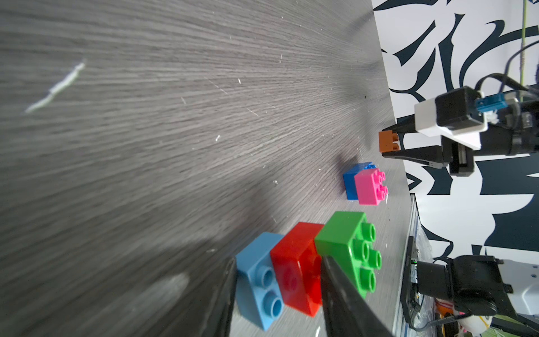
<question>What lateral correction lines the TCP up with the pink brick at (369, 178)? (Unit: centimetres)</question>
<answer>right: 10.0</answer>
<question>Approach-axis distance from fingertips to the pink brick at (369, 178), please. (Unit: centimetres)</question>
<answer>10.5</answer>
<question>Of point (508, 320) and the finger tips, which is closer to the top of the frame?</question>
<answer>the finger tips</answer>
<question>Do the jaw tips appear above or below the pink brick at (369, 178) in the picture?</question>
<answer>below</answer>
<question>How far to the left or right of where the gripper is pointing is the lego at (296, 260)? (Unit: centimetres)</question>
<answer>right: 1.1</answer>
